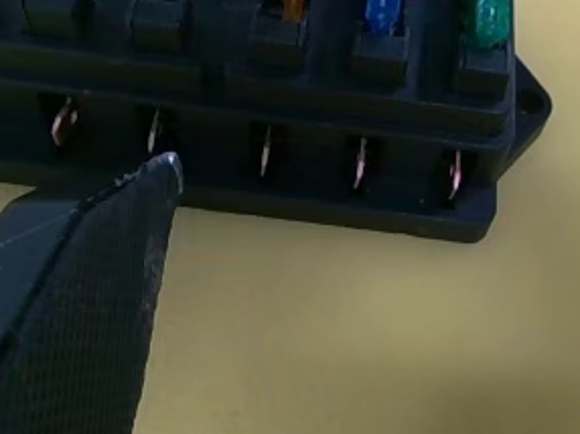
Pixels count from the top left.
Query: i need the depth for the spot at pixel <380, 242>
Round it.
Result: Roughly 14 centimeters
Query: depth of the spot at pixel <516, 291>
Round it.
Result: Roughly 13 centimeters
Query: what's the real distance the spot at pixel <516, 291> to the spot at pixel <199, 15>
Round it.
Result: Roughly 7 centimeters
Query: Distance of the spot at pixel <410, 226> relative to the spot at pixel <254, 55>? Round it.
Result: Roughly 4 centimeters
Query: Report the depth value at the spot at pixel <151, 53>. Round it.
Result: Roughly 12 centimeters
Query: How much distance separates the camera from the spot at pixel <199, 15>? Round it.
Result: Roughly 12 centimeters
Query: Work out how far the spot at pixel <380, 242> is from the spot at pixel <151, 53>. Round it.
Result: Roughly 5 centimeters
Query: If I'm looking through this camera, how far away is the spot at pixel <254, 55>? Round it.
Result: Roughly 12 centimeters
